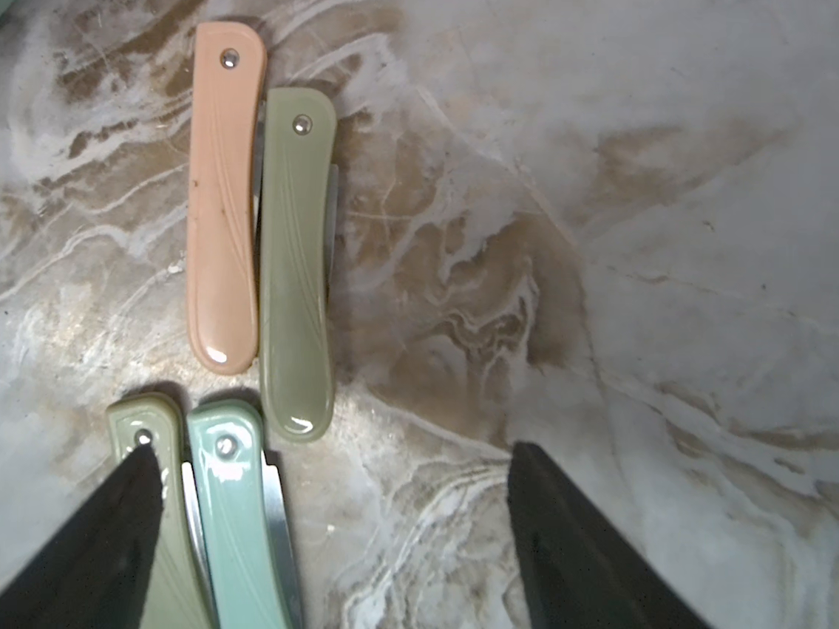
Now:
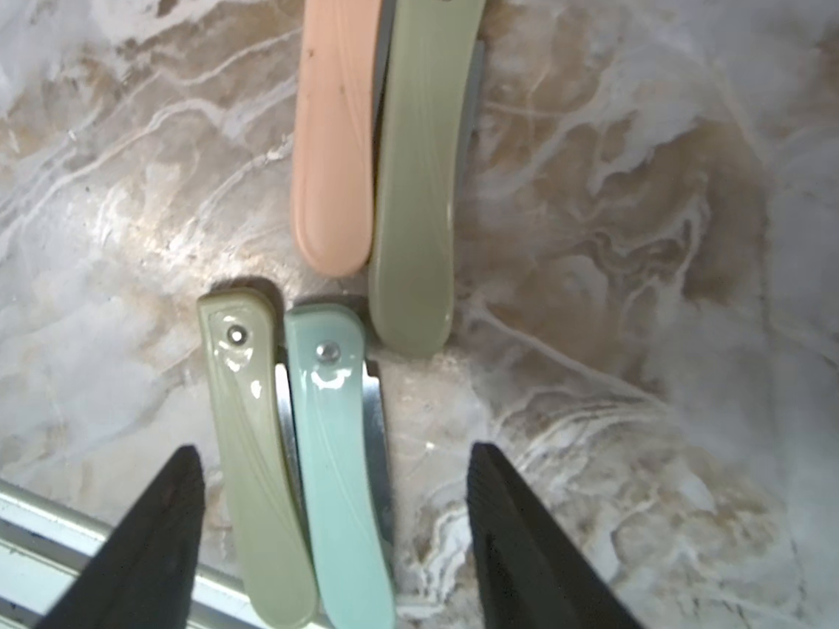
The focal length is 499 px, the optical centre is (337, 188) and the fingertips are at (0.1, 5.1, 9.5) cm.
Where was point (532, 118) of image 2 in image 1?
[387, 222]
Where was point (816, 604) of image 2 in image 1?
out of view
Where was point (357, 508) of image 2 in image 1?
[264, 601]
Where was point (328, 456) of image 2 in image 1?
[233, 549]
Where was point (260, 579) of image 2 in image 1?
out of view
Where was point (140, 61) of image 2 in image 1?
[54, 196]
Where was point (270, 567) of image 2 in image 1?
out of view
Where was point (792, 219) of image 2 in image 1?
[602, 289]
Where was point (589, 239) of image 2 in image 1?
[445, 320]
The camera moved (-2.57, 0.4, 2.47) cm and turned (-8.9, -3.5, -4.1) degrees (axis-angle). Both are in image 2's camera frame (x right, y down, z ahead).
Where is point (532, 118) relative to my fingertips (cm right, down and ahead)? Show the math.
Same point in image 1: (387, 222)
Lens distortion: small
With the camera's turn undone = (387, 222) rotated by (8.9, 3.5, 4.1) degrees = (418, 149)
Shift in x = 418 - 532 = -114 px
Pixels from centre = 418 - 337 = 81 px
Depth = (focal length * move right - pixels from centre * move ahead) / shift = (499 * (-2.57) - 81 * 2.47) / (-114) = (-1282.43 - 200.07) / (-114) = -1482.5 / (-114) = 13.0 cm
Right of the camera = (x - centre x) * depth / focal length = (532 - 337) * 13.0 / 499 = 5.1 cm
Down from the camera = (y - centre y) * depth / focal length = (118 - 188) * 13.0 / 499 = -1.8 cm
Offset = (right, down, depth) - fingertips = (5.1, -1.8, 13.0) - (0.1, 5.1, 9.5) = (5.0, -6.9, 3.5) cm
Would closing now pinch that exact spot? no
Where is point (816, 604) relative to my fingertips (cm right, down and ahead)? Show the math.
Same point in image 1: out of view, so can't triangulate
Estimated depth: about 13.7 cm
Right of the camera: about 13.2 cm
Down from the camera: about 10.7 cm
Offset = (right, down, depth) - fingertips = (13.2, 10.7, 13.7) - (0.1, 5.1, 9.5) = (13.1, 5.6, 4.2) cm
Would closing now pinch that exact spot? no
